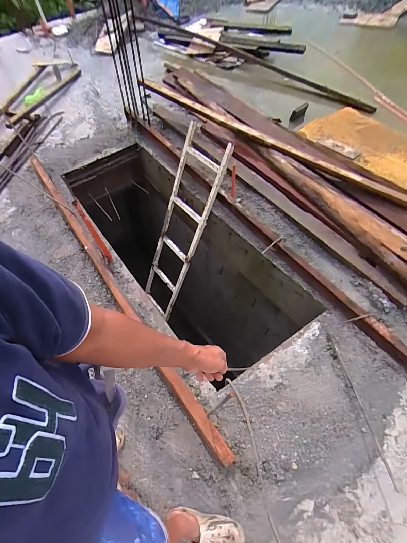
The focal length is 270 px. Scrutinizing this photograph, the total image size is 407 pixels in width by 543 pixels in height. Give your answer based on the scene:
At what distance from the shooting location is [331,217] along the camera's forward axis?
1.663 meters

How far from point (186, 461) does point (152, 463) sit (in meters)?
0.140

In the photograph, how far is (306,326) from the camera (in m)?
1.410

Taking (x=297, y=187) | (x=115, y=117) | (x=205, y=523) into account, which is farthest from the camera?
(x=115, y=117)

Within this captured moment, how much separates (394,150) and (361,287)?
49.61 inches

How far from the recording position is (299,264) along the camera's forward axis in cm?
153.2

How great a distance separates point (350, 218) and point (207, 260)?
3.530ft

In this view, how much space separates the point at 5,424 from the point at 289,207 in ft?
5.938

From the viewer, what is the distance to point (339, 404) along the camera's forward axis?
1160mm

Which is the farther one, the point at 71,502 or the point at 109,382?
the point at 109,382

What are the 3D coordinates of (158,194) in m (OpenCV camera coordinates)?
(-0.381, -0.618, 2.251)

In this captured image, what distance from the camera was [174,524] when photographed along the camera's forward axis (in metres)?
0.852

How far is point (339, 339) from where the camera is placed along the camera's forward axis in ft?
4.406

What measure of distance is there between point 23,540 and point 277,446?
3.639 ft

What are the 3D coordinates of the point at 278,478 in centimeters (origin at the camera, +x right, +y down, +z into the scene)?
(28.9, 81.1, 100.6)

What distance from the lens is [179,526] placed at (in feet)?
2.753

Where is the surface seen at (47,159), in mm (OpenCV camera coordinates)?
(-1238, -874, 2095)

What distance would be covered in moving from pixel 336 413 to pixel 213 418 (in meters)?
0.518

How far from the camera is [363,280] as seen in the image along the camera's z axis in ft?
4.901

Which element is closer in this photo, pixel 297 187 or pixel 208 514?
pixel 208 514

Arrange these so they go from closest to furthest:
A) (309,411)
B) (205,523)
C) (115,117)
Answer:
(205,523)
(309,411)
(115,117)

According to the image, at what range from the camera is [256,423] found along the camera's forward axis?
1106 mm

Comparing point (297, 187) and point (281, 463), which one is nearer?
point (281, 463)
